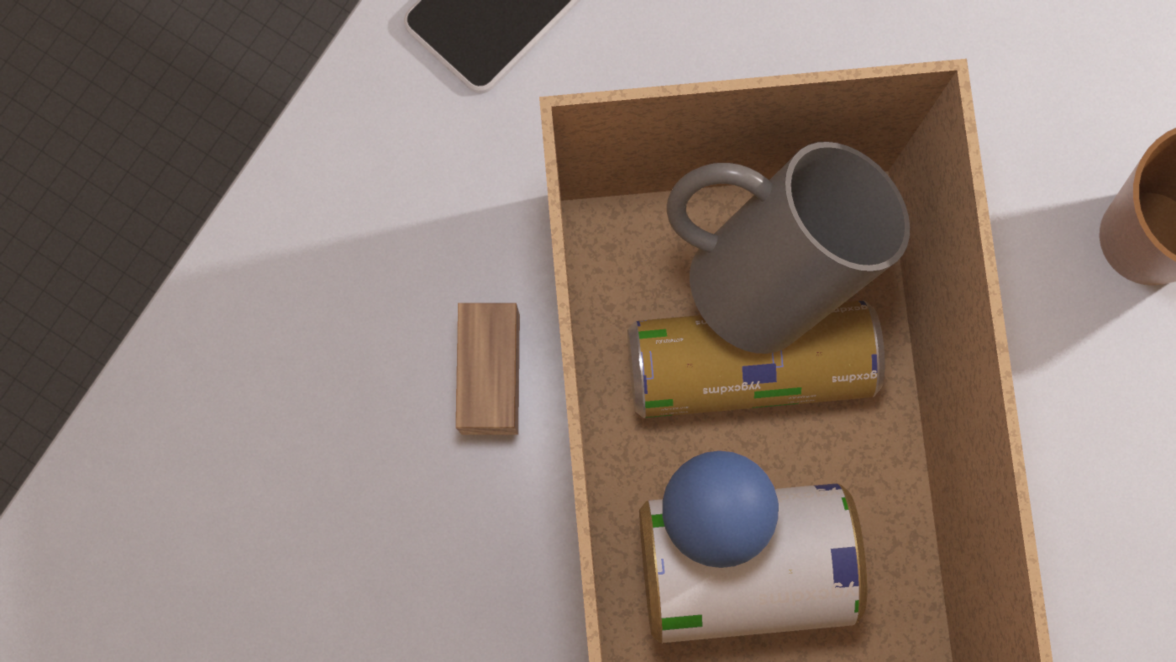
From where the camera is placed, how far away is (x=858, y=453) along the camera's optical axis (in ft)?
2.688

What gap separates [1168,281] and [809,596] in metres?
0.274

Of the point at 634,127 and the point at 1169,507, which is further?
the point at 1169,507

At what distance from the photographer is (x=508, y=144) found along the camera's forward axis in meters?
0.856

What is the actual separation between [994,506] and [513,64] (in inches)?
14.75

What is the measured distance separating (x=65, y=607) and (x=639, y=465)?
1.072 feet

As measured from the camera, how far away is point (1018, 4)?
868mm

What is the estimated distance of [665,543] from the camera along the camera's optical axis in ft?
2.430

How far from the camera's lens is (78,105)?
157.5 centimetres

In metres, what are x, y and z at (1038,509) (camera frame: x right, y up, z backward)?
(0.250, -0.099, -0.816)

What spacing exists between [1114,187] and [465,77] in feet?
1.248

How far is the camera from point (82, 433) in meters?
0.828

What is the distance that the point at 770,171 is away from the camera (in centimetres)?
82.6

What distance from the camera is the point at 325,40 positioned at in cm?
158.5

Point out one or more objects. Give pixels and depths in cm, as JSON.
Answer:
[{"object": "ball", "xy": [720, 509], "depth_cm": 69.0}, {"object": "block", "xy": [487, 369], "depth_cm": 79.7}]

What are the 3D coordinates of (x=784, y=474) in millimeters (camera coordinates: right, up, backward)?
(109, -80, -818)

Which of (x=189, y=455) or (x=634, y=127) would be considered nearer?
(x=634, y=127)
